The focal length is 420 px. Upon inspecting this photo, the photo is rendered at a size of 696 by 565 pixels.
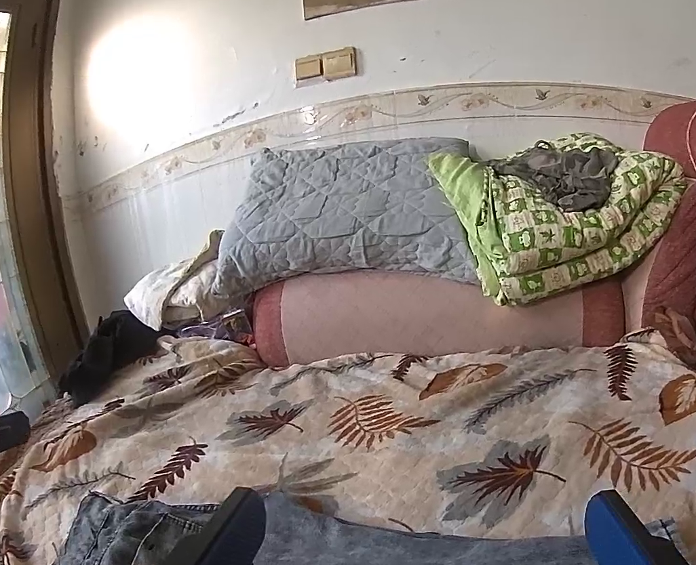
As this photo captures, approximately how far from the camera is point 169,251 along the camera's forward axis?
4.228 ft

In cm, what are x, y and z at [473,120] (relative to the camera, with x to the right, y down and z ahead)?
(29.6, -42.4, 97.5)

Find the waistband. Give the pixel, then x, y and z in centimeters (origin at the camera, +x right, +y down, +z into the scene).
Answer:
[103,539], at (-28.7, 25.4, 33.7)

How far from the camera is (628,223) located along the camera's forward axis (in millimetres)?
648

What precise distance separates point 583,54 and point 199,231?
3.912 feet

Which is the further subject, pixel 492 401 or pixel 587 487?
pixel 492 401

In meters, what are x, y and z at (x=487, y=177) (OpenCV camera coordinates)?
(0.262, -0.214, 0.772)

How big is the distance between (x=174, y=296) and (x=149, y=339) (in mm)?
140

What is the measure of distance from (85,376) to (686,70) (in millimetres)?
1737

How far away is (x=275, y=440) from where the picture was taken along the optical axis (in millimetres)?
575

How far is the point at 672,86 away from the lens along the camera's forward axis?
2.613 ft

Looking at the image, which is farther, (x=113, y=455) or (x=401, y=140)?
(x=401, y=140)

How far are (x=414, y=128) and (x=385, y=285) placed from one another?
45.9 cm

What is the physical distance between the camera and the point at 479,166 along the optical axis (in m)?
0.810

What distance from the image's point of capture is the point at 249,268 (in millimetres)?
904

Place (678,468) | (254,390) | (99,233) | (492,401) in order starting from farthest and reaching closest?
(99,233), (254,390), (492,401), (678,468)

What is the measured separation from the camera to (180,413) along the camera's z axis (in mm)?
697

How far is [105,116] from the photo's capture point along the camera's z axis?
1249 mm
